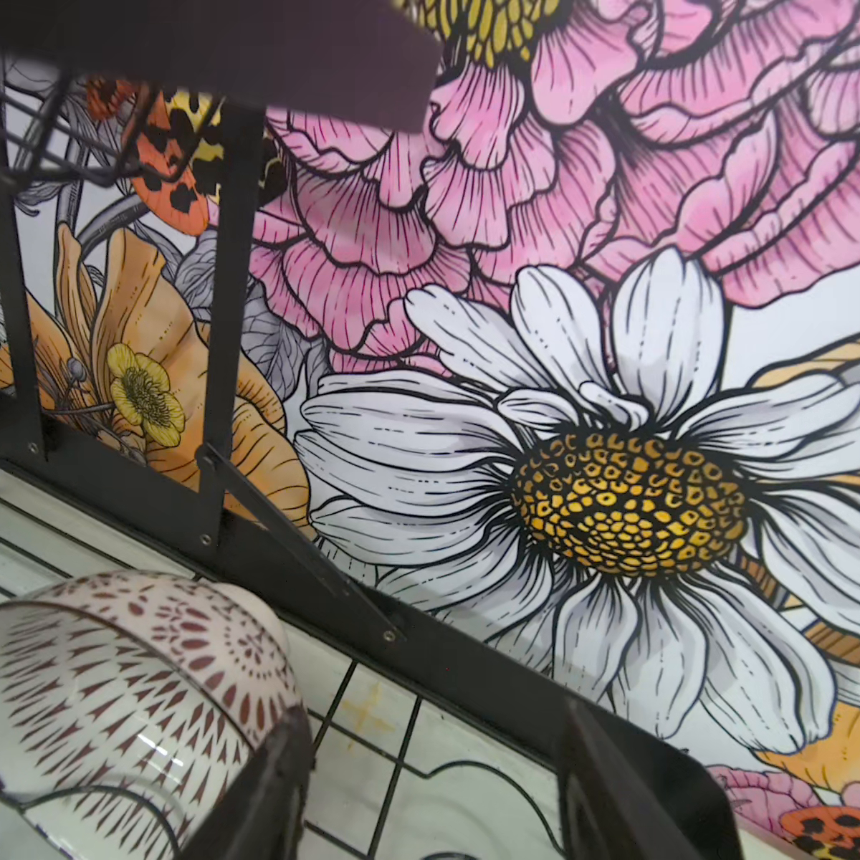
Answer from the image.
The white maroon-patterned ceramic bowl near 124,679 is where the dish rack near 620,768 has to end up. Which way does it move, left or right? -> left
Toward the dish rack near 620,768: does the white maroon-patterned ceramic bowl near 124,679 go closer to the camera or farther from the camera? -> closer
